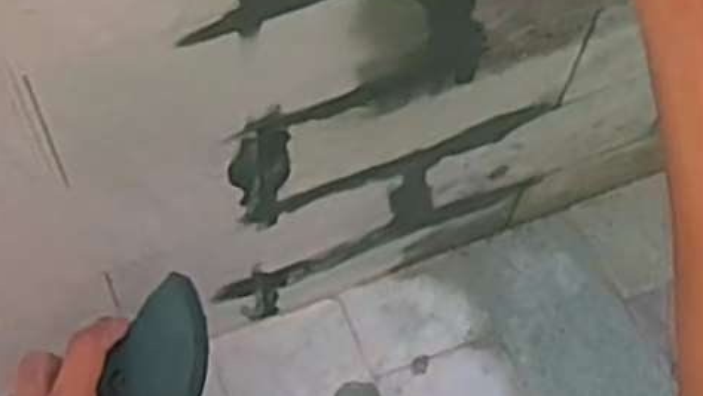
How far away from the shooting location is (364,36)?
1.616 feet

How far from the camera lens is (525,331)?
767 millimetres

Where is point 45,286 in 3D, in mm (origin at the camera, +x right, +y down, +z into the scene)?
(-171, 49, 577)

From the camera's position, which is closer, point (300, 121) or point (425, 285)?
point (300, 121)

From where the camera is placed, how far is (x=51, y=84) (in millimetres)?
425

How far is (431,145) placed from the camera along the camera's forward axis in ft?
2.044

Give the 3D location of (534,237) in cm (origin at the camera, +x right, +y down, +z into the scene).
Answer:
(14.2, 3.0, 80.2)

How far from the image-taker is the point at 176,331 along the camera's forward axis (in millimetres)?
563

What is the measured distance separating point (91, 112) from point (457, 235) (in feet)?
1.216

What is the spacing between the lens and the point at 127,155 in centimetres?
49.3

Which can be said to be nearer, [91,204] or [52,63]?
[52,63]

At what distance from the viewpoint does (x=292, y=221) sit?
2.084 ft

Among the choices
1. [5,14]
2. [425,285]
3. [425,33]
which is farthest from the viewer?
[425,285]

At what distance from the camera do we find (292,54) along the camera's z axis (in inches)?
18.90

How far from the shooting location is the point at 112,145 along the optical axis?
48.3 cm

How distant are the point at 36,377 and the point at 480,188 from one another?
32.5cm

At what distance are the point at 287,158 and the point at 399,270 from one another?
236 millimetres

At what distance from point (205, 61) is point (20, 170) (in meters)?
0.100

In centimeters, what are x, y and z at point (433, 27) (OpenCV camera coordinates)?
(4.1, -8.5, 50.9)

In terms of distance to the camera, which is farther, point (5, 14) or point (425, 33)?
point (425, 33)

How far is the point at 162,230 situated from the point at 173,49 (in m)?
0.163

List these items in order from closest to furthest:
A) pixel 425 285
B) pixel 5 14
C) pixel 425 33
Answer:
pixel 5 14 < pixel 425 33 < pixel 425 285

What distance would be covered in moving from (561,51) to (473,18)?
3.56 inches
